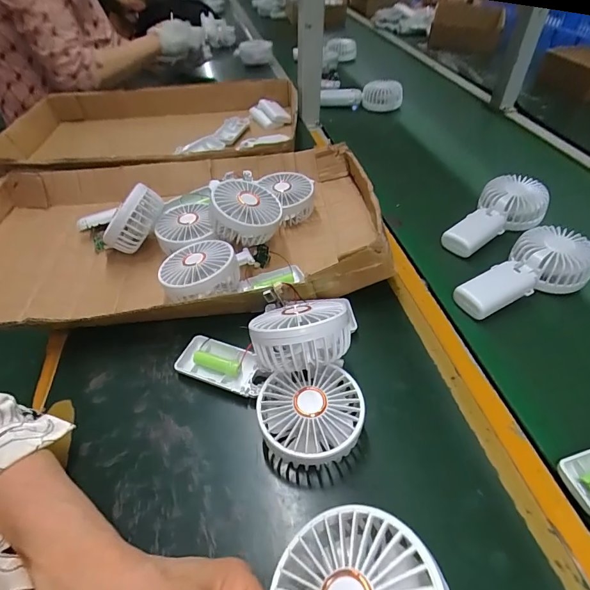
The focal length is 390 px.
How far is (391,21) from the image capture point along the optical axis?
1429 millimetres

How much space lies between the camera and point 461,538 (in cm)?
28.5

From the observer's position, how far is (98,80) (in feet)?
2.781

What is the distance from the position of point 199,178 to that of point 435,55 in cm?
91.7

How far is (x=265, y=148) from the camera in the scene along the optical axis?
61.6 cm

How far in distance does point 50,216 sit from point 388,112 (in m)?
0.705

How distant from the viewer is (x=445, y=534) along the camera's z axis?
0.287 metres

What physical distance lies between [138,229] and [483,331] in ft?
1.371

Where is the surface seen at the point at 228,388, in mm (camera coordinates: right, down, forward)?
(-63, 88, 364)

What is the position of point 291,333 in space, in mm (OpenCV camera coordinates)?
(-3, 30, 303)

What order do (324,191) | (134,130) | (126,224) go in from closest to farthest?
1. (126,224)
2. (324,191)
3. (134,130)

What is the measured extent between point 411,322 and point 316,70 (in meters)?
0.599

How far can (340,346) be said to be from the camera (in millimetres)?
330

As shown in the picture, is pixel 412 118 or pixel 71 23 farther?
pixel 412 118

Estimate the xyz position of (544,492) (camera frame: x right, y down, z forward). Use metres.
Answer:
(0.193, 0.153, 0.303)

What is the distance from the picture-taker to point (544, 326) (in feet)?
1.387

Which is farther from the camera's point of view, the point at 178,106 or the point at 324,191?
the point at 178,106

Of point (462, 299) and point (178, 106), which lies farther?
point (178, 106)

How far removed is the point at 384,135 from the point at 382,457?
2.427 feet

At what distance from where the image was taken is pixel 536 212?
0.543 metres

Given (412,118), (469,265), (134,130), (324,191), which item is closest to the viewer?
(469,265)

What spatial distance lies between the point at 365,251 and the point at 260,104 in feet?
1.799

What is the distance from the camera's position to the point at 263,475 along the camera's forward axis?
1.058 ft
